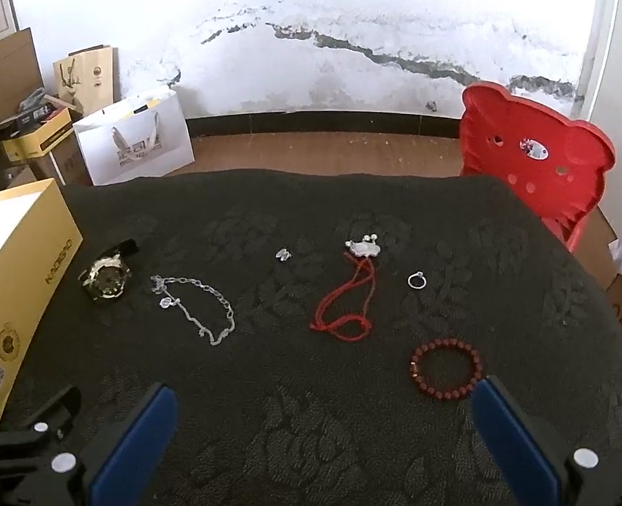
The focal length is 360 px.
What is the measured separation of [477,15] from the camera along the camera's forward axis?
1.19 meters

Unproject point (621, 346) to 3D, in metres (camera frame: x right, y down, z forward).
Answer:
(0.353, 0.097, 0.287)

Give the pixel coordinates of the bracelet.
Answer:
[445,368]

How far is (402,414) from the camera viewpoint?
26.6 cm

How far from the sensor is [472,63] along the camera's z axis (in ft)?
4.43

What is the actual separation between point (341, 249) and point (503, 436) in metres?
0.33

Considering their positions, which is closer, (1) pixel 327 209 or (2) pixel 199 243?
(2) pixel 199 243

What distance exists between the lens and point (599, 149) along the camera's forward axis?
46.9 cm

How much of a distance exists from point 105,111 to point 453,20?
1503 mm

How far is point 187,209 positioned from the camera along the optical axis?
1.575 ft

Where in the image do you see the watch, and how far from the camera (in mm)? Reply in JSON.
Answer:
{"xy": [108, 278], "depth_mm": 355}

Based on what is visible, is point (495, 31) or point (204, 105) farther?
point (204, 105)

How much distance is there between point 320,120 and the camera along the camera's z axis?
161.0cm

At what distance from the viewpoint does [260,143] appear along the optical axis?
1592 millimetres

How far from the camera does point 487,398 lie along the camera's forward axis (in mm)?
93

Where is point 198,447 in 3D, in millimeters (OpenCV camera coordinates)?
(-93, 154, 250)

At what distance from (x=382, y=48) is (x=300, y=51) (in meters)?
0.35

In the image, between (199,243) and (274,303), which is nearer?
(274,303)

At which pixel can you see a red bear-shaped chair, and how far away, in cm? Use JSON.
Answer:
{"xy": [536, 157], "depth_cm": 58.0}

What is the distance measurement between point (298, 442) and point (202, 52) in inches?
64.29
